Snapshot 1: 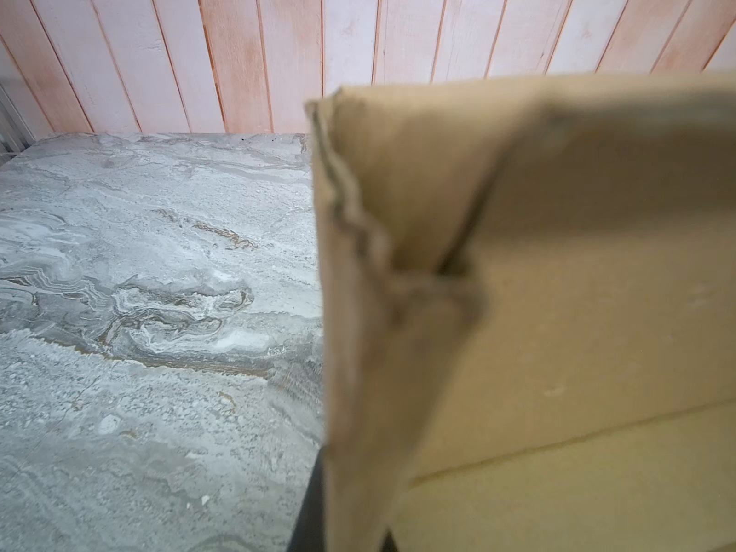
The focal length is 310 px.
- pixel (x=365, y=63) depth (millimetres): 399
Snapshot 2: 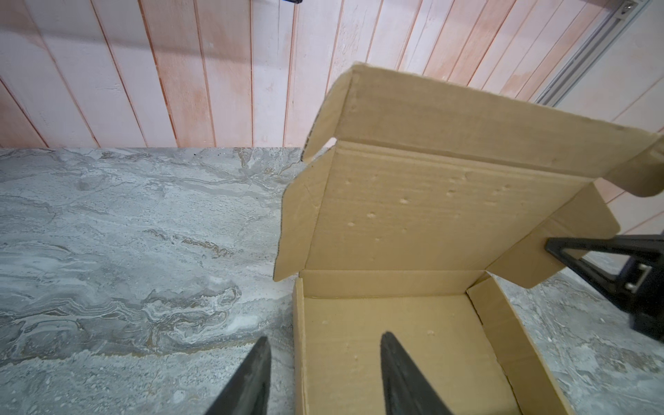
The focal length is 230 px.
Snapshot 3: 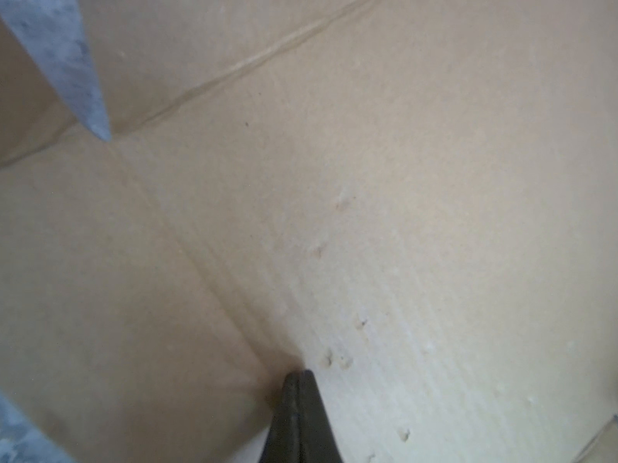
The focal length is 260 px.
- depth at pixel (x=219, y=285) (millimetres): 84
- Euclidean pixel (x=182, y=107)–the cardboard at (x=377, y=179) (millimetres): 70
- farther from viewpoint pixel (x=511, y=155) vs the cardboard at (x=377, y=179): pixel (x=511, y=155)
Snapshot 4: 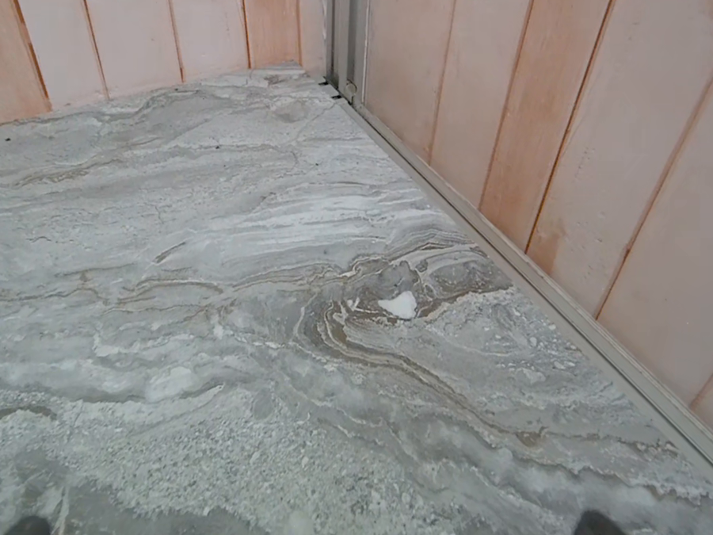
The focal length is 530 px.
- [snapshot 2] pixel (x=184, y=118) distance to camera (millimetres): 415
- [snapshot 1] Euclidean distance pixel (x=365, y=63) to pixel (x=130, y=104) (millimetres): 315
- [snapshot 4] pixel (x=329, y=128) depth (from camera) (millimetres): 432
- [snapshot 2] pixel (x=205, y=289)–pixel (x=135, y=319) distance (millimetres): 72
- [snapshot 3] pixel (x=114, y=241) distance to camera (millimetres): 73
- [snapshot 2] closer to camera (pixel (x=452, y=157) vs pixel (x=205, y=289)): pixel (x=452, y=157)
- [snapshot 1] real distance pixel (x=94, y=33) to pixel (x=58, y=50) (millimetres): 53
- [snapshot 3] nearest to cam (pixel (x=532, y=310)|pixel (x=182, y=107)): pixel (x=182, y=107)
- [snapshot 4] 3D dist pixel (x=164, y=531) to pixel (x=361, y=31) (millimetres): 434
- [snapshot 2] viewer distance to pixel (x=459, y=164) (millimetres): 188
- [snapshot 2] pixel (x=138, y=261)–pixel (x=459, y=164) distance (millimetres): 374
